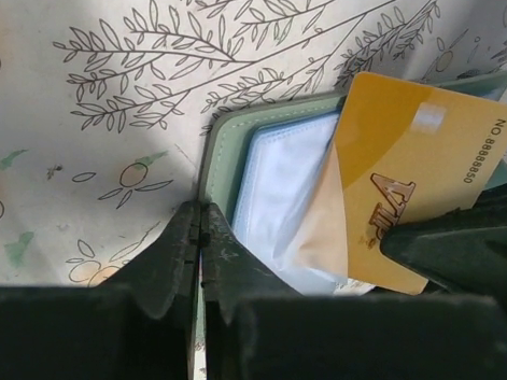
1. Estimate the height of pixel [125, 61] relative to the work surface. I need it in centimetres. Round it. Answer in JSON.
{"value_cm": 0}
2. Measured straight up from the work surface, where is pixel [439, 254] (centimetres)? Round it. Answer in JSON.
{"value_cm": 5}
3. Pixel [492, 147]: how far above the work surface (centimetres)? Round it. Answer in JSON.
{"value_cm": 4}
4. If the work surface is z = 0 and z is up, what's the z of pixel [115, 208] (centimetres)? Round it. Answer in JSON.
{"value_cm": 0}
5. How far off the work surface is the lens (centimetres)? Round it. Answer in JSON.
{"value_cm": 9}
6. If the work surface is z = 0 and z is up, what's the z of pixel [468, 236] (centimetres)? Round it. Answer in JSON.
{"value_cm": 5}
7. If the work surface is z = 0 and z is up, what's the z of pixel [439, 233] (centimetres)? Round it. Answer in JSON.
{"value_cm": 4}
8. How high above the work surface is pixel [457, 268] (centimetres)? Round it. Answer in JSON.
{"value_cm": 5}
